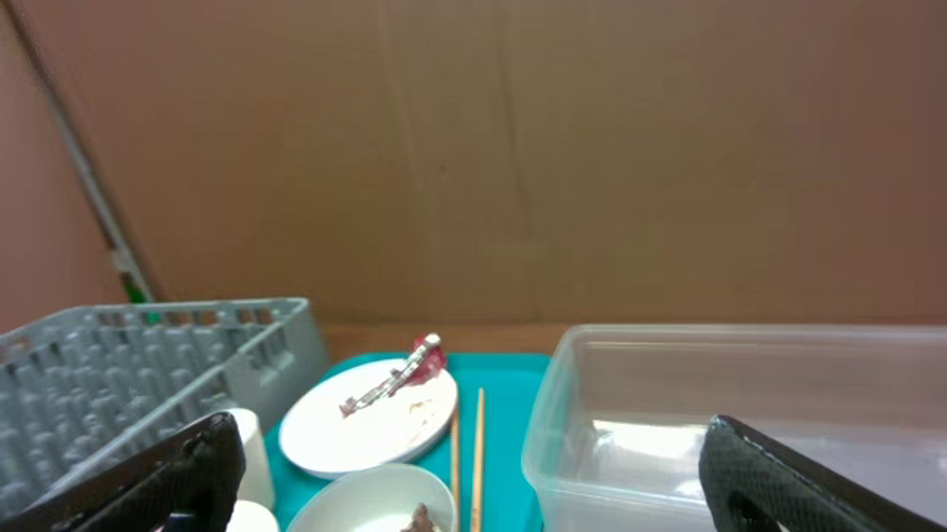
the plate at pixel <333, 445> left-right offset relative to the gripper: left 13.8cm
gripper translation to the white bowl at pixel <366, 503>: left 8.2cm; down 25.4cm; forward 19.0cm
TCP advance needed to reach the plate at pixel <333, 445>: 28.7cm
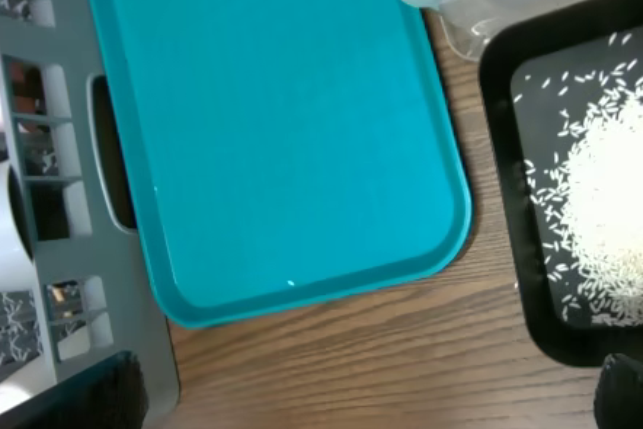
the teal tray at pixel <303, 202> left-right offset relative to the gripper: left 5.2cm
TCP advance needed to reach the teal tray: 26.3cm
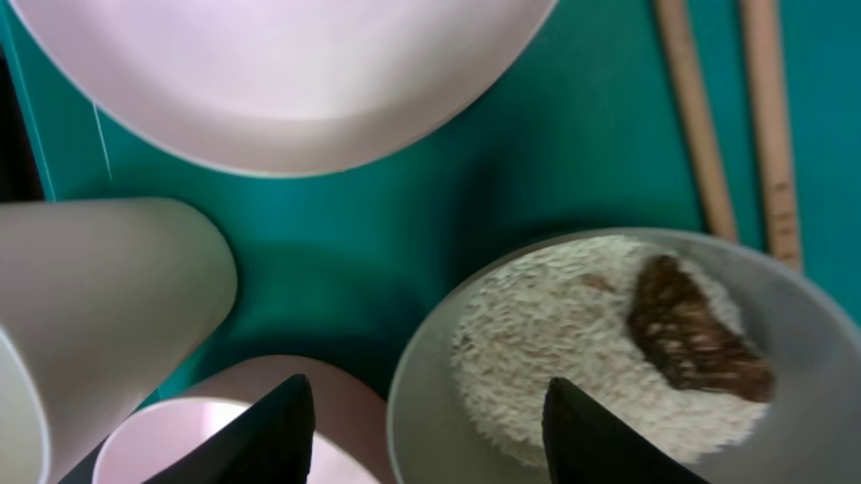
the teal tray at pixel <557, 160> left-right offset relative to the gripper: right 4.2cm
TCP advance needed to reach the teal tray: 6.8cm
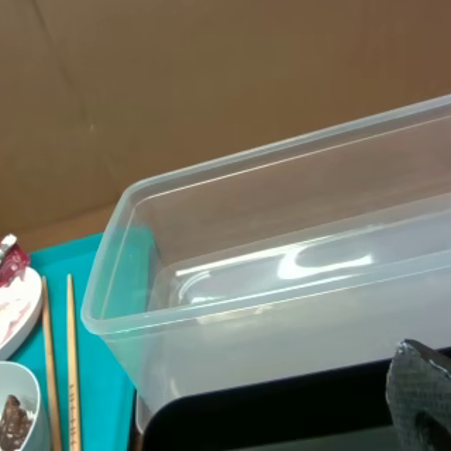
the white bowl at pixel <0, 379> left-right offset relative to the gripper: left 12.3cm
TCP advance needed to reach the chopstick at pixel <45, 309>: 29.4cm
